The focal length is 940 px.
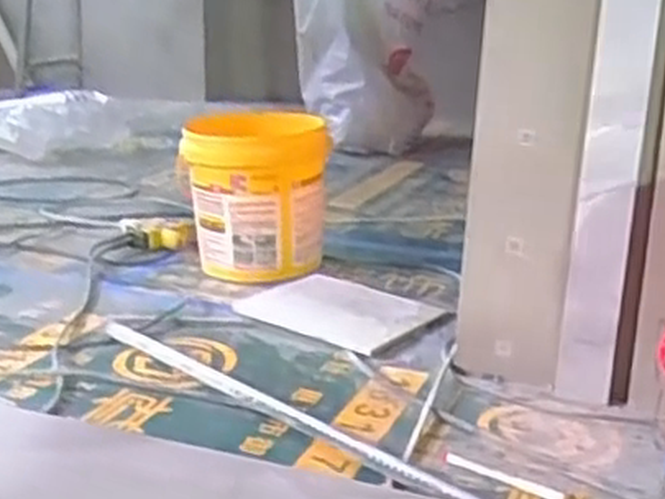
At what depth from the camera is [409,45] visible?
112.77 inches

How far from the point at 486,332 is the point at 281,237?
0.44m

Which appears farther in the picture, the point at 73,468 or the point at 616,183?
the point at 616,183

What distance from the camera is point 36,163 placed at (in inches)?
100.27

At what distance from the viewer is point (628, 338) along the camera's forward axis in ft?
3.76

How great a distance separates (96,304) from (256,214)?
293 millimetres

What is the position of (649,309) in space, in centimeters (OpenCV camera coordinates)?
(38.3, 7.3, 114.2)

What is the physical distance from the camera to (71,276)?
1590 mm

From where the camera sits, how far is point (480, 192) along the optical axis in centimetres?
117.2

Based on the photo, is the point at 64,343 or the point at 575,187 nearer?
the point at 575,187

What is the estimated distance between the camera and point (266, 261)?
62.19 inches

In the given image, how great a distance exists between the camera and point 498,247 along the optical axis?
1201 millimetres

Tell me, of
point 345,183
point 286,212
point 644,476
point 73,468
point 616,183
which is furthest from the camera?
point 345,183

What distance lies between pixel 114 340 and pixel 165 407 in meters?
0.23

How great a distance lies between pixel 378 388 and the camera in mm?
1178

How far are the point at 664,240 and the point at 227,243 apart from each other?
28.24 inches

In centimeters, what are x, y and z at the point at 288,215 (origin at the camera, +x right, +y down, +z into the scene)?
(-7.3, -5.5, 154.9)

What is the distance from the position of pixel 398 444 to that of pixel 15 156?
1864 millimetres

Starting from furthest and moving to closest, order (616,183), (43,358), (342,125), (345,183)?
(342,125) > (345,183) > (43,358) > (616,183)

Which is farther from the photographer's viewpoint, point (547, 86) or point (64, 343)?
point (64, 343)

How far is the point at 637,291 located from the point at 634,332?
0.05 meters

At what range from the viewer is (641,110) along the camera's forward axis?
1.11m

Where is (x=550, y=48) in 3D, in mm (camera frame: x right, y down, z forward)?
(254, -233, 1112)
